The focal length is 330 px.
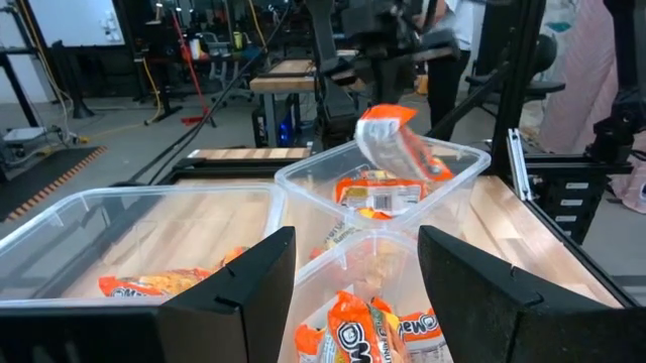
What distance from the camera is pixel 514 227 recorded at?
55.6 centimetres

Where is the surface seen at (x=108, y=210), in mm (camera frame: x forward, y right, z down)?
(417, -280, 33)

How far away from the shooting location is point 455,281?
80 millimetres

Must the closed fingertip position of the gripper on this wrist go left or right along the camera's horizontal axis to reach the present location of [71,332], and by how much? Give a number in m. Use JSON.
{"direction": "left", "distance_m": 0.038}

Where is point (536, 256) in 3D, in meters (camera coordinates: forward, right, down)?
(0.488, 0.317, 0.108)

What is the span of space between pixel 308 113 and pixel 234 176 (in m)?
2.444

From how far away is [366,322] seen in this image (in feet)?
0.539

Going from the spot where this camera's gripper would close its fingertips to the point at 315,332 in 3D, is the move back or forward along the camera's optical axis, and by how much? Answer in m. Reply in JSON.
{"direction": "forward", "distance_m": 0.149}

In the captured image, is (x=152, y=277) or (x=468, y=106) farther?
(x=468, y=106)

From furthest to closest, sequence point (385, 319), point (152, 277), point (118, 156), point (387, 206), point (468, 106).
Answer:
point (118, 156) → point (468, 106) → point (387, 206) → point (152, 277) → point (385, 319)

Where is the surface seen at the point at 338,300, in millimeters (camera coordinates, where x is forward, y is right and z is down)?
(176, 7, 63)

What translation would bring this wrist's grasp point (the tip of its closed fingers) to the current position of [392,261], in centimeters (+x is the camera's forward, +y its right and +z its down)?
(20.4, 5.3, 5.5)

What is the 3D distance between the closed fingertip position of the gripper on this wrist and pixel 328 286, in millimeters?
192

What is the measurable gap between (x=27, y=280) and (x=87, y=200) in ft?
0.373

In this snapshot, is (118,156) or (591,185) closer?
(591,185)

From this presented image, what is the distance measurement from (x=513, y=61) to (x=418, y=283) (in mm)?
541

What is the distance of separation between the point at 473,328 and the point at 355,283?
244 mm

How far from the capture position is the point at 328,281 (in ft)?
0.940

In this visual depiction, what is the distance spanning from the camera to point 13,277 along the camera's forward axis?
0.307 meters

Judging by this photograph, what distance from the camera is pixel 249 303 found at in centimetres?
6.2

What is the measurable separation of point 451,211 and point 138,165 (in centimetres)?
313.9

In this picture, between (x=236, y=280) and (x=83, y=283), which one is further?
(x=83, y=283)

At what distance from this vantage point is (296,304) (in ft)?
0.856

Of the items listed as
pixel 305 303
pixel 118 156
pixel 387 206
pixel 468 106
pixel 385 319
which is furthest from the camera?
pixel 118 156

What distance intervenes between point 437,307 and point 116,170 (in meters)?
3.368

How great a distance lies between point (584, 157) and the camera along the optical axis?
2.431 ft

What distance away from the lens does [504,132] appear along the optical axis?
68.8 centimetres
